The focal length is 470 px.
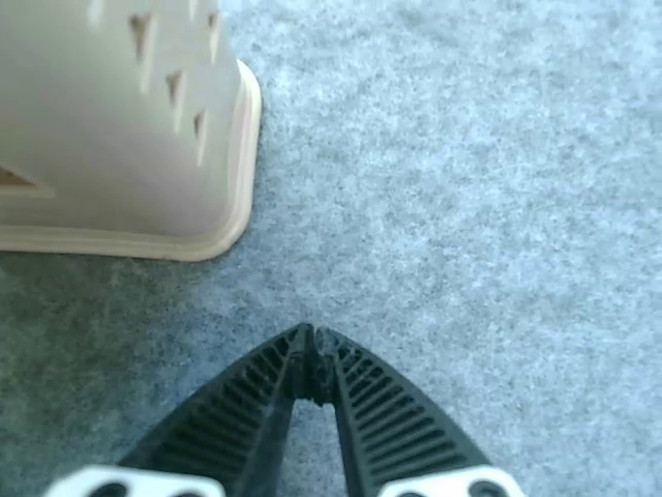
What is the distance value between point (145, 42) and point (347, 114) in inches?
3.54

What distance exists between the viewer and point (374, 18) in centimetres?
17.1

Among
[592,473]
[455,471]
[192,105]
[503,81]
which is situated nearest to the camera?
[455,471]

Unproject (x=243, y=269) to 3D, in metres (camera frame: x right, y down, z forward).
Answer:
(-0.032, 0.007, 0.150)

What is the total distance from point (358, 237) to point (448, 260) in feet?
0.098

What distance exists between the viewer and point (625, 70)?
0.166 meters

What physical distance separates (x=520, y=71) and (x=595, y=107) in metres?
0.028

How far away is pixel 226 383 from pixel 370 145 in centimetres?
9.5

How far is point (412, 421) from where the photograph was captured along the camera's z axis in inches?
3.43

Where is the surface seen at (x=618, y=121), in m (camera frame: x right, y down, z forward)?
(0.094, -0.044, 0.161)

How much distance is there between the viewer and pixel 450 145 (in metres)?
0.159

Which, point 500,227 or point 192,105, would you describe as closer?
point 192,105

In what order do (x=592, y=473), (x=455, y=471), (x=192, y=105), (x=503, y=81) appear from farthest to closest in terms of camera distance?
(x=503, y=81), (x=592, y=473), (x=192, y=105), (x=455, y=471)

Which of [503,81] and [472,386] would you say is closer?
[472,386]

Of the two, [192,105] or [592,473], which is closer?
[192,105]

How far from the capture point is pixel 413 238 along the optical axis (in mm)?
152

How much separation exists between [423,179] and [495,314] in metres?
0.050

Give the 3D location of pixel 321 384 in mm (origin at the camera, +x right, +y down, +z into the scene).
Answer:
(-5, 32, 110)

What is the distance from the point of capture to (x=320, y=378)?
11.0cm

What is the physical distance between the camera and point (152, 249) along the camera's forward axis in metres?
0.147

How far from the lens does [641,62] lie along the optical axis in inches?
6.55

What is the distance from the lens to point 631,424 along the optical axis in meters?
0.139

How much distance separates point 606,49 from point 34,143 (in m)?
0.180
